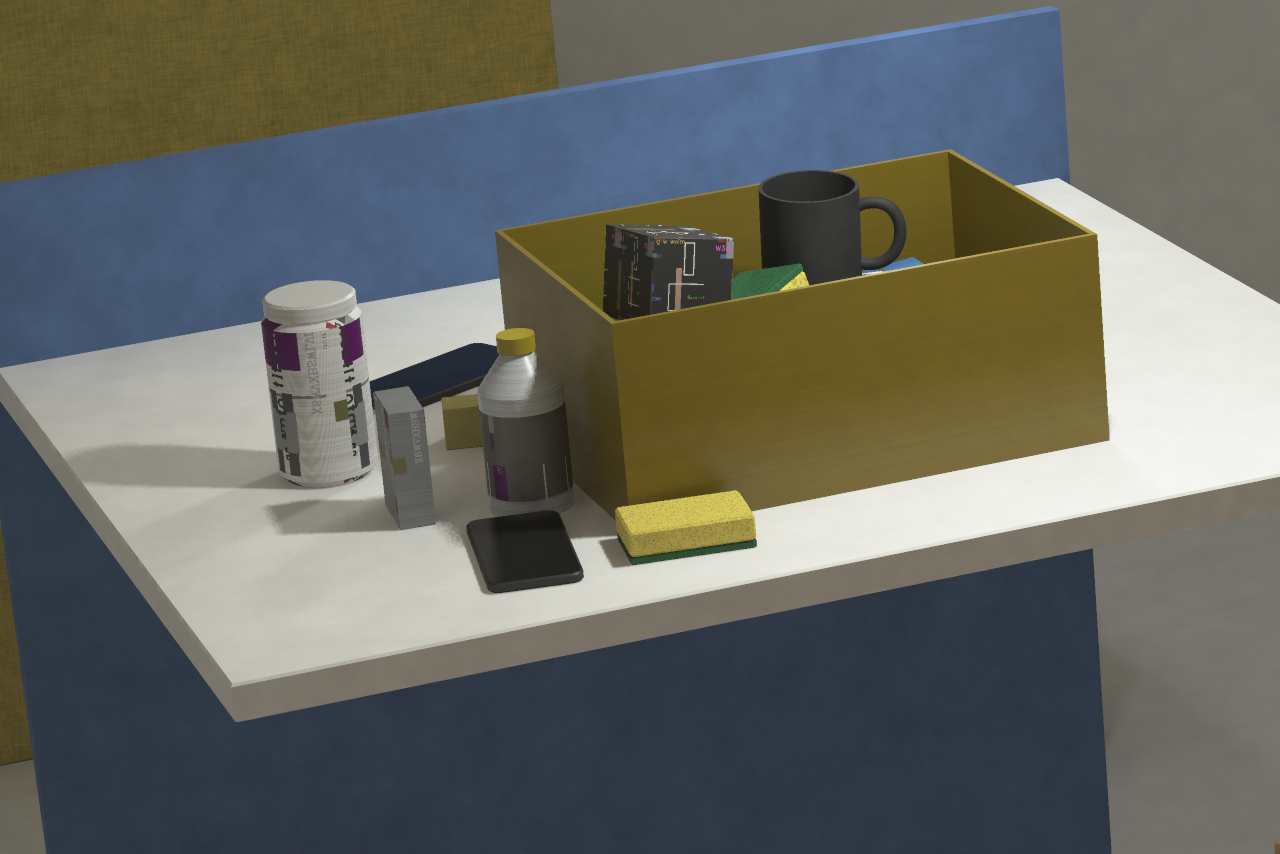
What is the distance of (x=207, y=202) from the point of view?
167.83 inches

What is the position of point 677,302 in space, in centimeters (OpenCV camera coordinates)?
(2.9, -9.5, 368.3)

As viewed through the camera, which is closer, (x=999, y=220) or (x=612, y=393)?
(x=612, y=393)

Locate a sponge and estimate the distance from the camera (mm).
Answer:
(685, 527), 3617 mm

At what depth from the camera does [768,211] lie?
382.5cm

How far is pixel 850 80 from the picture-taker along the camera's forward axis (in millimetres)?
4429

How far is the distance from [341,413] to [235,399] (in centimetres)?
28.3

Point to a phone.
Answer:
(524, 551)

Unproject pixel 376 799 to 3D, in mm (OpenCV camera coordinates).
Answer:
(-245, 347, 4475)

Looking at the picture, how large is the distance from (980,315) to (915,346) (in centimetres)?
5.7

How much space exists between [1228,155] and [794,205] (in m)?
3.04

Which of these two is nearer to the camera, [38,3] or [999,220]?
[999,220]

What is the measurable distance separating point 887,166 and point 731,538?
49.4cm

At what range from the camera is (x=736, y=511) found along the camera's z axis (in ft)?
11.93

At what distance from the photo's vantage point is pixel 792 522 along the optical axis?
12.070 ft

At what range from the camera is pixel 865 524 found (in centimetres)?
366.0

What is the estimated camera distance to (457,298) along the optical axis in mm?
4323

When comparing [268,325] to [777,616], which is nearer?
[268,325]

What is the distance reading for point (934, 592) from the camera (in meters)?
4.60
